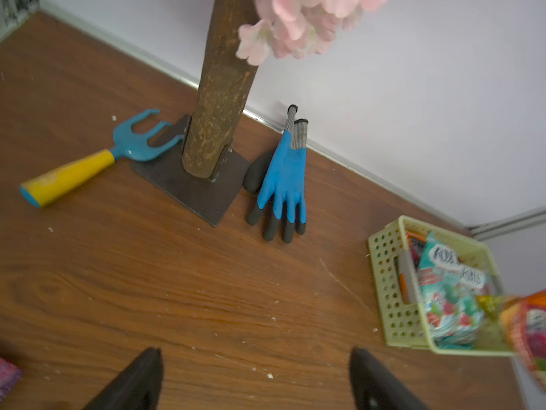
depth at pixel (299,362) (metres):
0.32
pixel (320,286) depth (metres):
0.39
depth of pixel (171,360) (metres):
0.24
farther from camera (pixel (380,215) vs pixel (241,361)):
pixel (380,215)
pixel (347,189) range from camera (metres):
0.56
pixel (103,89) z-depth (metres):
0.35
